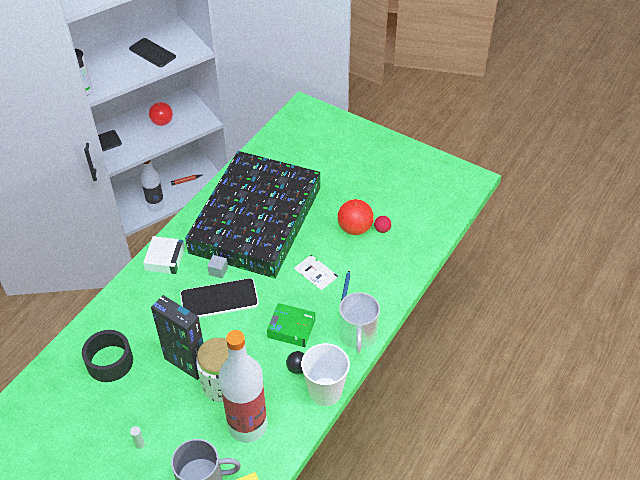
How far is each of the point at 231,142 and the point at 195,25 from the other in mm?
417

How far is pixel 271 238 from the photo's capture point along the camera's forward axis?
188.0 centimetres

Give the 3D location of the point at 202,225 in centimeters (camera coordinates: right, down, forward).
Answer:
(-25.9, -3.2, 190.5)

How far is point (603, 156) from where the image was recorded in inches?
122.80

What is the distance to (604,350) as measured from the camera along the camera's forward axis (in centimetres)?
258.9

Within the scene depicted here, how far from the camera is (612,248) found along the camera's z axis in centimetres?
284.3

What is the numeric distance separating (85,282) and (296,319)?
1165mm

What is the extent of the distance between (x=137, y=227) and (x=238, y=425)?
1.441 metres

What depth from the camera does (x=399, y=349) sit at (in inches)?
102.11

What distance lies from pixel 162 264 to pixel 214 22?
3.038ft

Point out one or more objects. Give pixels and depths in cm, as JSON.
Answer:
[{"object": "bottle", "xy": [242, 391], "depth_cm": 148.6}, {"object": "block", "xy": [217, 266], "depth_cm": 186.1}]

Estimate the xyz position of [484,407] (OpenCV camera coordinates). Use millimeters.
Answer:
(470, 479, 2467)

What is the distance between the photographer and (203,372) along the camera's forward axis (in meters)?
1.616

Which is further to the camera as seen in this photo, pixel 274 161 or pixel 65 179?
pixel 65 179

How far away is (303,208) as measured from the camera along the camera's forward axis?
6.397 feet

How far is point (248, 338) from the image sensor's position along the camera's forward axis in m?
1.780

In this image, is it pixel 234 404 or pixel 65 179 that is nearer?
pixel 234 404
